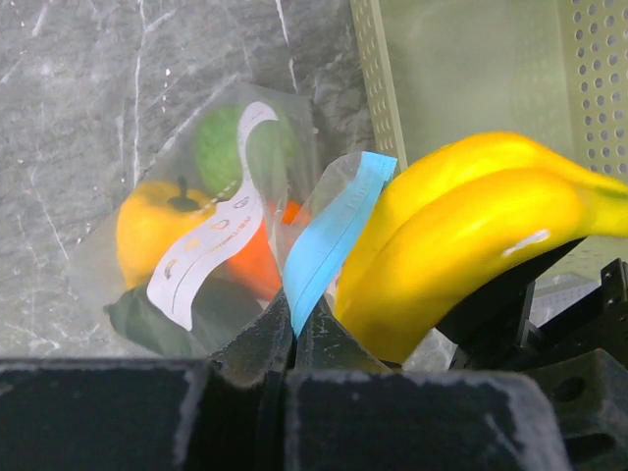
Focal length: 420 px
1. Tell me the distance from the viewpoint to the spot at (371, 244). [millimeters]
~160 mm.
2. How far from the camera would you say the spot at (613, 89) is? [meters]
~0.347 m.
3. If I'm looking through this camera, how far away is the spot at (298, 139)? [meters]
~0.364 m.
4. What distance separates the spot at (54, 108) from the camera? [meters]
~0.338 m.
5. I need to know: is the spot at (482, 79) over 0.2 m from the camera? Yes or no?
Yes.
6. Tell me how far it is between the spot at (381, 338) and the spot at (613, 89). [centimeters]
~33.3 cm.
